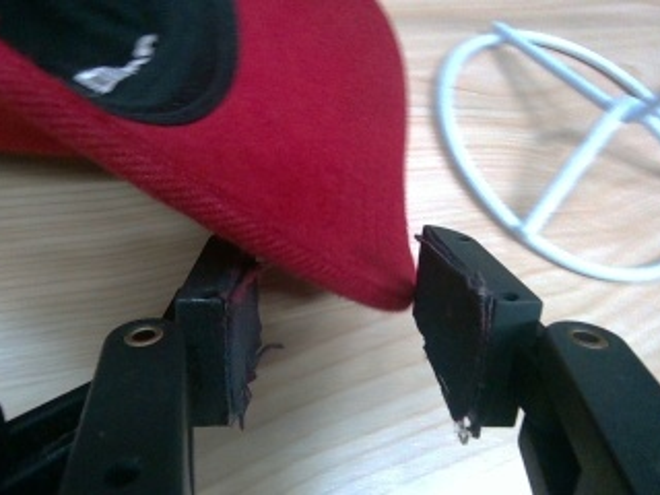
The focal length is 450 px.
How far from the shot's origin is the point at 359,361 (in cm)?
14.3

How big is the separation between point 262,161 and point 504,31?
0.535 feet

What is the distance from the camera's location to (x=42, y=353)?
0.117 metres

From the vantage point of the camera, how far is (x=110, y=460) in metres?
0.047

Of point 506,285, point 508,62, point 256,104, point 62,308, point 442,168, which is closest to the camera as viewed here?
point 506,285

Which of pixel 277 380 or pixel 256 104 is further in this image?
pixel 256 104

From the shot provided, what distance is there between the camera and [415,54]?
0.214 m

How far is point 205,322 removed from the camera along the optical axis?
0.073m

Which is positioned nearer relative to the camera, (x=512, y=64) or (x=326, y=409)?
(x=326, y=409)

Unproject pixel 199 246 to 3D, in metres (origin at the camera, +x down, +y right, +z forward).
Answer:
(0.000, -0.043, 0.143)

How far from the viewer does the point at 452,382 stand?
89mm

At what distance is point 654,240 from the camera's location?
20.6 cm

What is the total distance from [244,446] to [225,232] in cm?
6.9

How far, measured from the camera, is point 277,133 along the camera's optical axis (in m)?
0.153

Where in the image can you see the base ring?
[584, 155]

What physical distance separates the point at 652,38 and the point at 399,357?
0.890 ft

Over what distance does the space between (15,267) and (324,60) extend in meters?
0.134

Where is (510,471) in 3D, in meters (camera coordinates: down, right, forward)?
(0.069, 0.056, 0.142)
